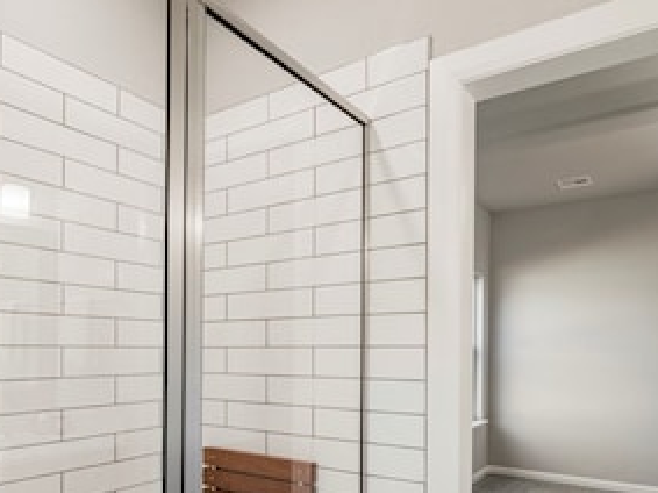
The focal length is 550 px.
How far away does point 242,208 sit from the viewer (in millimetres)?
1733

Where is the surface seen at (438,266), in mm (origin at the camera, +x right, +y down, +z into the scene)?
(315, 71, 1649)

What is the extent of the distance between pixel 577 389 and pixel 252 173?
462cm

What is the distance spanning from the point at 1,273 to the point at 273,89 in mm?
961

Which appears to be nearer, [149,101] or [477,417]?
[149,101]

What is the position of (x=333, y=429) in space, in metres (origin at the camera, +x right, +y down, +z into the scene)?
(0.01, 0.60, 1.73)

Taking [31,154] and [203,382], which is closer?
[203,382]

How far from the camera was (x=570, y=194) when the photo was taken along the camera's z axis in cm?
523

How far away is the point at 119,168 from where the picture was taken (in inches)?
65.4

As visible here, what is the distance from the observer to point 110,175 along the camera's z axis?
5.50 ft

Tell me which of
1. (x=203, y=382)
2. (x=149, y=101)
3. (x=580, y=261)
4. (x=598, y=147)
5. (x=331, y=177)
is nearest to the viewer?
(x=203, y=382)

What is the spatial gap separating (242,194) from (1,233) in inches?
26.8

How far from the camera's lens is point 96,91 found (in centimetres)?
176

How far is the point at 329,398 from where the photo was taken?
1753 millimetres

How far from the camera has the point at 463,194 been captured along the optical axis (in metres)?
1.68

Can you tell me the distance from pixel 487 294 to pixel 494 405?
46.0 inches

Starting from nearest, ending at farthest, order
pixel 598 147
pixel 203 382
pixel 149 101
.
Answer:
1. pixel 203 382
2. pixel 149 101
3. pixel 598 147

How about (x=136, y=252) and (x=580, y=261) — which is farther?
(x=580, y=261)

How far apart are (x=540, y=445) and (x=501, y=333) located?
3.85ft

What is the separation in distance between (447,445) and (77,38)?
1.64 meters

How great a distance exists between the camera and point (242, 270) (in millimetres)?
1690

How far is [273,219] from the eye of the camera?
5.96 feet

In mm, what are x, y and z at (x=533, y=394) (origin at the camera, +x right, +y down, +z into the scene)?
(2030, 1511, 5471)
